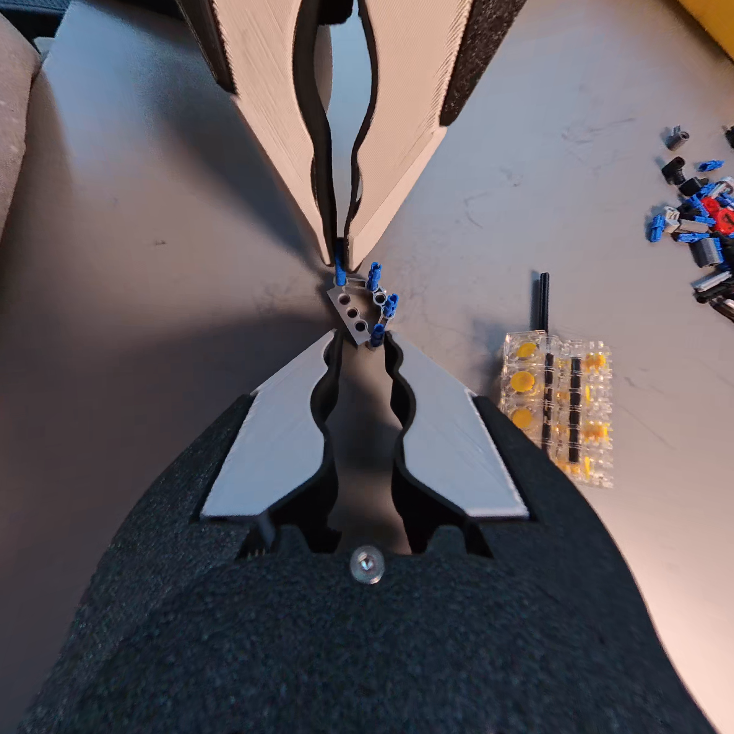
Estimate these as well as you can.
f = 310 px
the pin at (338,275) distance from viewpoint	142 millimetres
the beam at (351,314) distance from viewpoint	158 millimetres
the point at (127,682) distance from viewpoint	40 millimetres
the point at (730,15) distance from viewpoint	210 millimetres
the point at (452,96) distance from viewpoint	80 millimetres
